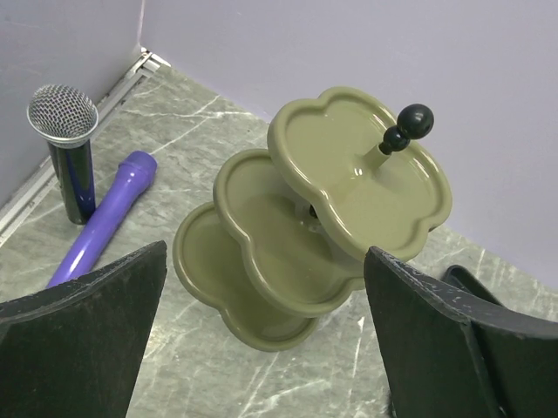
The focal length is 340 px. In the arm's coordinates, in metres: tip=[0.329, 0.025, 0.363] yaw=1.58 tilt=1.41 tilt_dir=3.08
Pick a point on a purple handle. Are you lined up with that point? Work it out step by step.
Purple handle: at (134, 178)
Spot straight below the gripper: (159, 348)
Gap right in the image ≈ -0.076 m
Gap up in the image ≈ 0.208 m
Image right, in the arm's axes = (cos(yaw), sin(yaw)) = (cos(1.58), sin(1.58)) = (-0.009, 1.000)
Image up, in the arm's axes = (-sin(yaw), cos(yaw)) = (-1.000, -0.009)
Move = gap right × image right + gap up × image up = -0.076 × (-0.009, 1.000) + 0.208 × (-1.000, -0.009) = (-0.207, -0.078) m
New position = tip + move = (0.329, 0.025) + (-0.207, -0.078) = (0.122, -0.053) m
Distance to move = √((-0.207)² + (-0.078)²) = 0.221 m
Lined up (within 0.02 m)? 0.221 ≥ 0.02, so no
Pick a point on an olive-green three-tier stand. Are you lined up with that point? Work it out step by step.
Olive-green three-tier stand: at (343, 185)
Spot straight below the gripper: (159, 348)
Gap right in the image ≈ 0.108 m
Gap up in the image ≈ 0.118 m
Image right, in the arm's axes = (cos(yaw), sin(yaw)) = (cos(1.58), sin(1.58)) = (-0.009, 1.000)
Image up, in the arm's axes = (-sin(yaw), cos(yaw)) = (-1.000, -0.009)
Move = gap right × image right + gap up × image up = 0.108 × (-0.009, 1.000) + 0.118 × (-1.000, -0.009) = (-0.119, 0.107) m
New position = tip + move = (0.329, 0.025) + (-0.119, 0.107) = (0.210, 0.132) m
Distance to move = √((-0.119)² + 0.107²) = 0.160 m
Lined up (within 0.02 m)? 0.160 ≥ 0.02, so no
